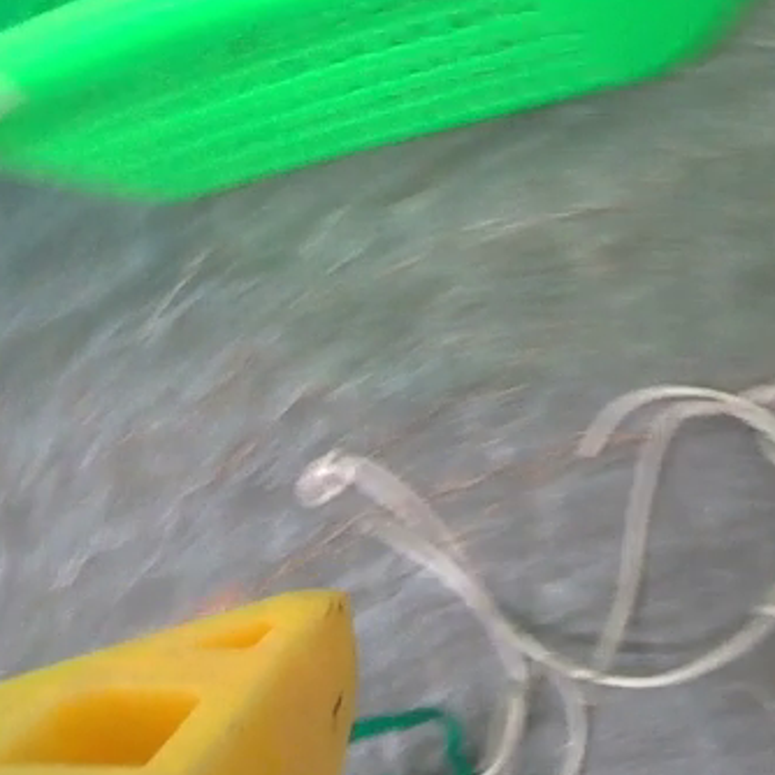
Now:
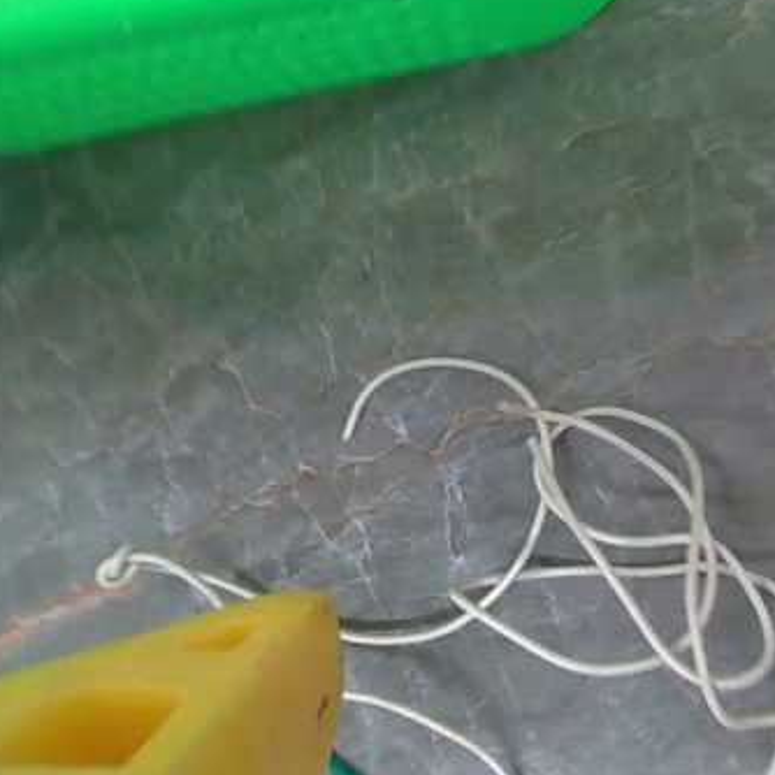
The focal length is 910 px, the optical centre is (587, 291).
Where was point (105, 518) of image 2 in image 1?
[214, 545]
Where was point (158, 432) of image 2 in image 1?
[268, 462]
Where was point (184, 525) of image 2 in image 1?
[287, 551]
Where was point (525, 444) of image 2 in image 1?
[626, 467]
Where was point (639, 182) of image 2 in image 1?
[743, 206]
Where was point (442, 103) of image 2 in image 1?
[552, 142]
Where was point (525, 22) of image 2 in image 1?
[630, 49]
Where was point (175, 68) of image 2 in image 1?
[306, 99]
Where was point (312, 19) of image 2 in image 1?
[429, 39]
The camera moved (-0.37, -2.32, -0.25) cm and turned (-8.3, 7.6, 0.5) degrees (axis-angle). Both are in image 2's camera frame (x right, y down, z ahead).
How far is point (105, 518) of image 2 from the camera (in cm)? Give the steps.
In image 1: (214, 545)
Lens distortion: small
Corrected for the turn = (214, 545) rotated by (8.3, -7.6, -0.5) degrees = (80, 423)
Shift in y = 423 - 518 = -95 px
Pixels from centre = 423 - 291 = 132 px
Depth = (focal length × move down - pixels from centre × move ahead) / shift = (910 × (-2.32) - 132 × (-0.25)) / (-95) = (-2111.2 - (-33)) / (-95) = -2078.2 / (-95) = 21.9 cm
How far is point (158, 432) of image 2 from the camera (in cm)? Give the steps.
In image 1: (268, 462)
Lens distortion: small
Corrected for the turn = (268, 462) rotated by (8.3, -7.6, -0.5) degrees = (133, 337)
Shift in y = 337 - 432 = -95 px
Pixels from centre = 337 - 291 = 46 px
Depth = (focal length × move down - pixels from centre × move ahead) / shift = (910 × (-2.32) - 46 × (-0.25)) / (-95) = (-2111.2 - (-11.5)) / (-95) = -2099.7 / (-95) = 22.1 cm
